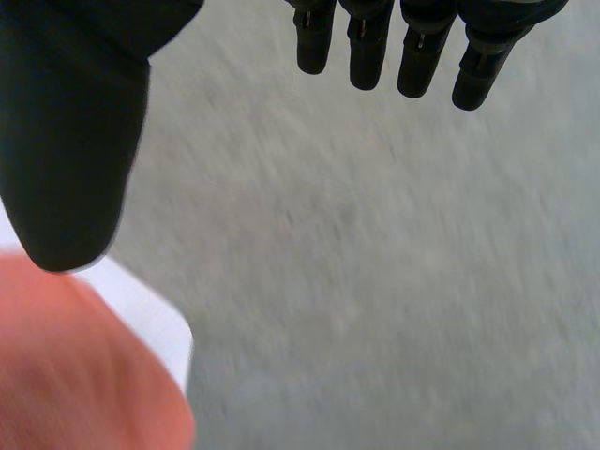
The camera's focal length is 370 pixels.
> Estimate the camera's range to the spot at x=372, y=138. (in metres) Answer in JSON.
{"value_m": 0.533}
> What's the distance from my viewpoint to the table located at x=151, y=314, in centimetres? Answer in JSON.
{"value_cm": 46.7}
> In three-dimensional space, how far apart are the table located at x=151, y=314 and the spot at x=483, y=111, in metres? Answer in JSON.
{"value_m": 0.553}
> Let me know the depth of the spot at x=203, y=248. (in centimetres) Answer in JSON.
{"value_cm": 52.5}
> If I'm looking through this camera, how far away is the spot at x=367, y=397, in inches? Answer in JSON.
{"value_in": 25.0}
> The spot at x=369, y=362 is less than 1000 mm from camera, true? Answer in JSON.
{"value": true}
